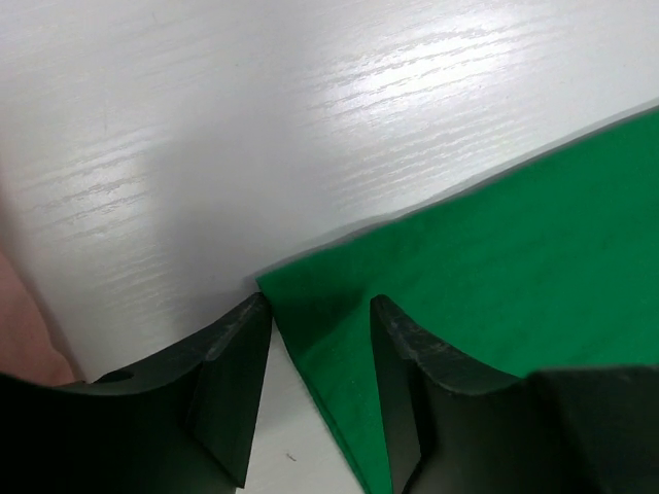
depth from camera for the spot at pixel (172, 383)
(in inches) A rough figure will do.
Roughly 3 inches.
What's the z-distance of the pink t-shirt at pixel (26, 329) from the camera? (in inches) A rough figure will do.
It's roughly 5 inches from the lens.
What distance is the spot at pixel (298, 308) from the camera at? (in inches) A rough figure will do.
It's 6 inches away.
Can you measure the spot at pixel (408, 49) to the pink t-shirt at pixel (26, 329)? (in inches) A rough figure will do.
6 inches
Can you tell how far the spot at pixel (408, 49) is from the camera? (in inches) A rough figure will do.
6 inches.
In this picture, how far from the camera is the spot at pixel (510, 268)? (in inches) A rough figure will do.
I'd say 7 inches.
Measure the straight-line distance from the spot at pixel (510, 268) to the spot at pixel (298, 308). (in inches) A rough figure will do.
roughly 4 inches
